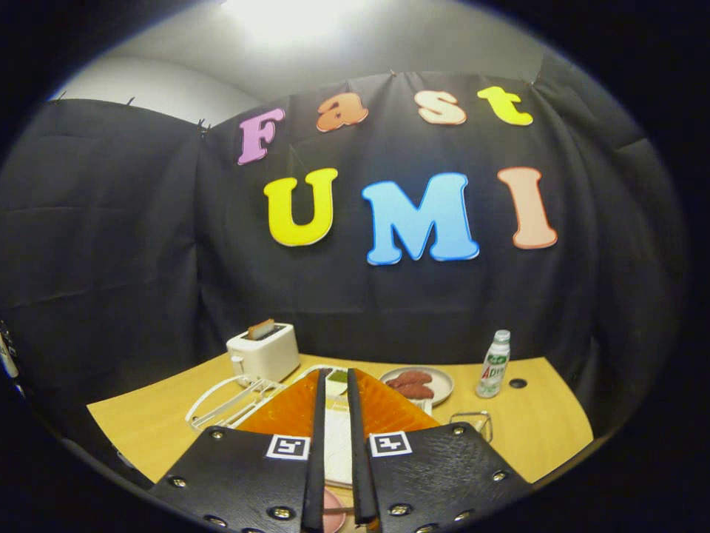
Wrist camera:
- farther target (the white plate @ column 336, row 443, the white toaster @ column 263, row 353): The white toaster
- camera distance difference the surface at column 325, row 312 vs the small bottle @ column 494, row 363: 42.1 cm
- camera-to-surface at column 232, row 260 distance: 95.8 cm
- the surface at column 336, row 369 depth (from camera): 67.8 cm
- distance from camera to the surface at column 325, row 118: 86.9 cm
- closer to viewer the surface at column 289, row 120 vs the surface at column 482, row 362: The surface at column 482, row 362
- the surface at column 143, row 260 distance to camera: 74.7 cm
